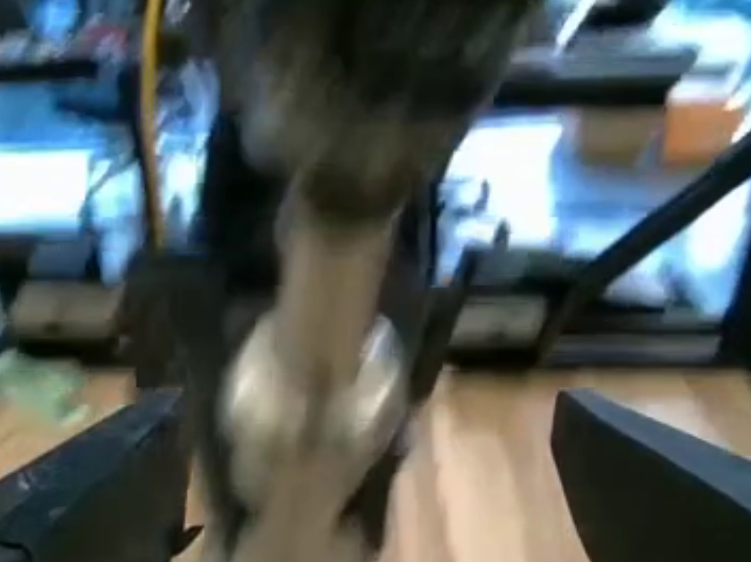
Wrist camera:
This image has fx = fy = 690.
Teleop check — nudging the hand 0.04 metres forward, would it still be short of the blurred stand near 311,390? (Y/N)

Y

Does the direction the gripper faces take it within 0.01 metres of the blurred stand near 311,390? (Y/N)

N

